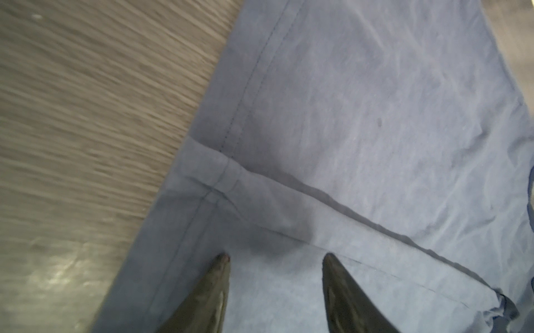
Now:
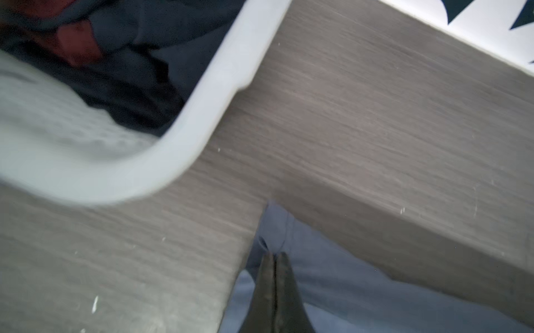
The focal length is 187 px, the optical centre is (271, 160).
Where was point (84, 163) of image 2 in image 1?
moved
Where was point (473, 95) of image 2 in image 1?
out of view
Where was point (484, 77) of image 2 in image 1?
out of view
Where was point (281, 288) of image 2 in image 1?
on the gripper
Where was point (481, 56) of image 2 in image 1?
out of view
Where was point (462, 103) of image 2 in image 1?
out of view
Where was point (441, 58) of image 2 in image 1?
out of view
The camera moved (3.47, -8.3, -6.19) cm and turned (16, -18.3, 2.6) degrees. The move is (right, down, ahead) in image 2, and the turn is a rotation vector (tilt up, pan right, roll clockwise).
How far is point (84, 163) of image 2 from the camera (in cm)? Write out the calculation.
In image 1: it moved, so can't triangulate
Estimated depth ≈ 6.5 cm
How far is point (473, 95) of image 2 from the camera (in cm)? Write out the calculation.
In image 1: out of view, so can't triangulate
Estimated depth ≈ 22.0 cm
